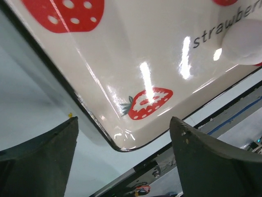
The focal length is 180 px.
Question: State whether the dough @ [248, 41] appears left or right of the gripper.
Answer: Right, I think.

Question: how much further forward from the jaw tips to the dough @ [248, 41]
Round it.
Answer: Something like 7 cm.

